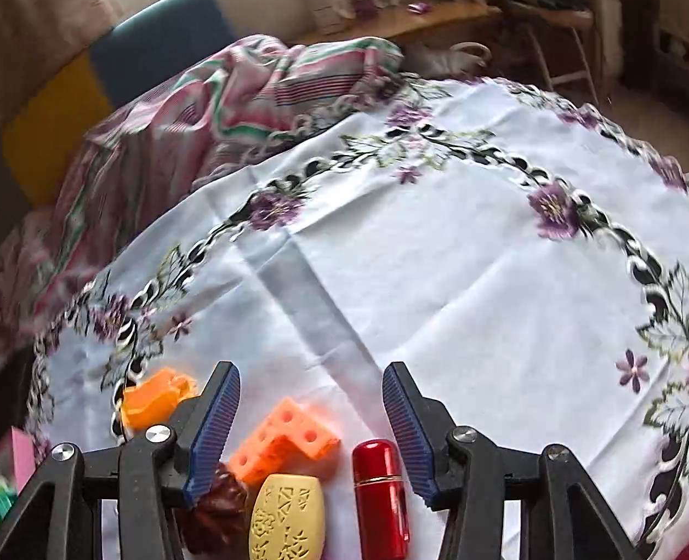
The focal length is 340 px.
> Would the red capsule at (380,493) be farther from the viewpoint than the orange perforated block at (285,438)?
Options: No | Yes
No
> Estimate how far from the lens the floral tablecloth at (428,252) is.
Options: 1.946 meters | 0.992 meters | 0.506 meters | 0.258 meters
0.258 meters
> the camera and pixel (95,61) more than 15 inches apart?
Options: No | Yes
Yes
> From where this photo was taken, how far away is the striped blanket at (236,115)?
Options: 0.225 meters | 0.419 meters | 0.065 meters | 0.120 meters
0.419 meters
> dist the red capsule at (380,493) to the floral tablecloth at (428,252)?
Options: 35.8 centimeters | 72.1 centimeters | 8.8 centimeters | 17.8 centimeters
17.8 centimeters
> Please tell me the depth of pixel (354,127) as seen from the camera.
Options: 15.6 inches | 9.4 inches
15.6 inches
